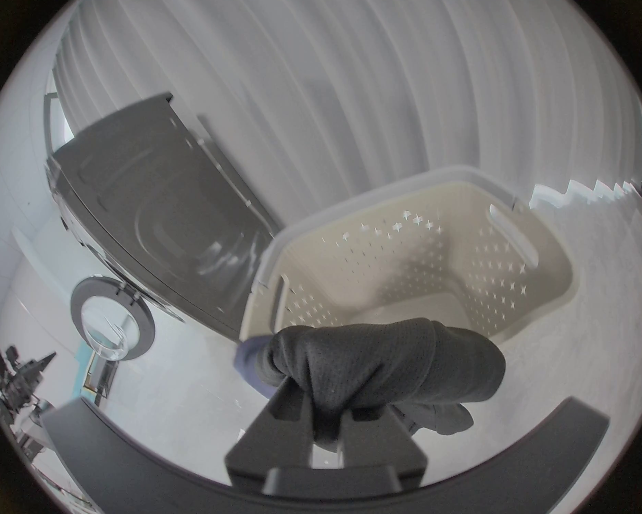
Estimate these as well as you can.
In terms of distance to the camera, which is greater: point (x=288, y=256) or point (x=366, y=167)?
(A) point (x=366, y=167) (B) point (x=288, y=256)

A

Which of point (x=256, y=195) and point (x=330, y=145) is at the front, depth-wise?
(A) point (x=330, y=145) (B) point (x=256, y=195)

A

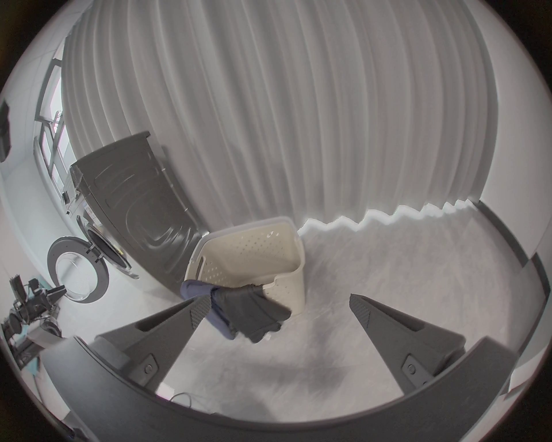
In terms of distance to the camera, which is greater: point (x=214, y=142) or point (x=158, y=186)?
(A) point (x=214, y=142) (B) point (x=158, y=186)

A

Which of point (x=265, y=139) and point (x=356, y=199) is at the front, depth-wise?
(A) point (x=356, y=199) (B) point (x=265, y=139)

B

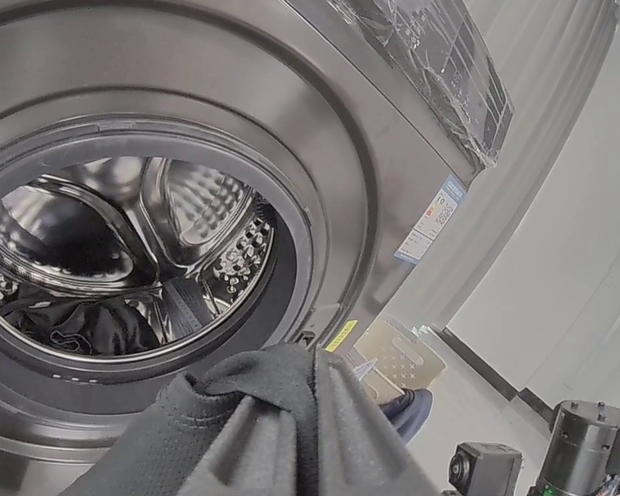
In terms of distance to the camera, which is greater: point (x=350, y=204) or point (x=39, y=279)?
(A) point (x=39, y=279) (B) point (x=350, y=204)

A

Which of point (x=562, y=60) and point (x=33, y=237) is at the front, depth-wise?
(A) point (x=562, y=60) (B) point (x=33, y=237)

B

